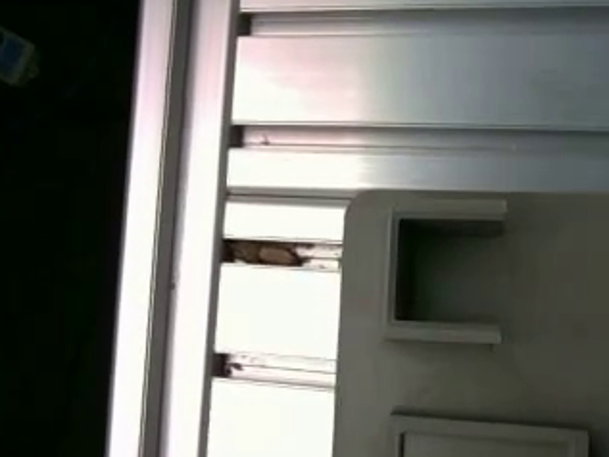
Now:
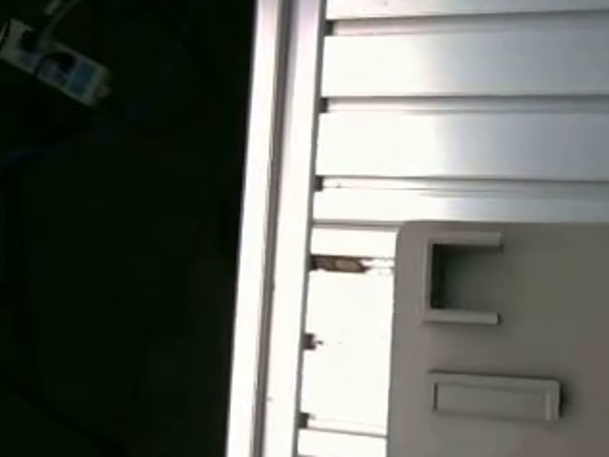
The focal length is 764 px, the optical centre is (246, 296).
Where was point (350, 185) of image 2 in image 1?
[281, 139]
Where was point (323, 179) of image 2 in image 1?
[243, 131]
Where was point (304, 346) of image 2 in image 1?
[213, 372]
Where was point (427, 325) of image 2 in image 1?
[391, 344]
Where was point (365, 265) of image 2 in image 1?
[302, 255]
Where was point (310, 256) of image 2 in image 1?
[222, 241]
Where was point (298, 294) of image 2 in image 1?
[205, 296]
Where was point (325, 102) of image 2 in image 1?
[246, 22]
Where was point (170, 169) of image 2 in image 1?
[104, 158]
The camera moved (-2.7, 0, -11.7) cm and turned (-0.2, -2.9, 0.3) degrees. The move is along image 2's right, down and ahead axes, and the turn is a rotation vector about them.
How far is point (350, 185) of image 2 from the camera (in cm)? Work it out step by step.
Same point in image 1: (281, 139)
Lens distortion: small
Without the rotation = (281, 139) rotated by (0.2, 2.9, -0.3) degrees = (319, 135)
Disparity in y = 135 − 185 = -50 px
Pixels from centre = 135 − 296 = -161 px
Depth = (focal length × move down − pixels from centre × move ahead) ÷ disparity = (764 × 0 − (-161) × (-11.7)) ÷ (-50) = (0 − 1883.7) ÷ (-50) = -1883.7 ÷ (-50) = 37.7 cm
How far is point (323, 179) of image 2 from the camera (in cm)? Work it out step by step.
Same point in image 1: (243, 131)
Lens distortion: small
Without the rotation = (243, 131) rotated by (0.2, 2.9, -0.3) degrees = (281, 128)
Disparity in y = 128 − 179 = -51 px
Pixels from centre = 128 − 296 = -168 px
Depth = (focal length × move down − pixels from centre × move ahead) ÷ disparity = (764 × 0 − (-168) × (-11.7)) ÷ (-51) = (0 − 1965.6) ÷ (-51) = -1965.6 ÷ (-51) = 38.5 cm
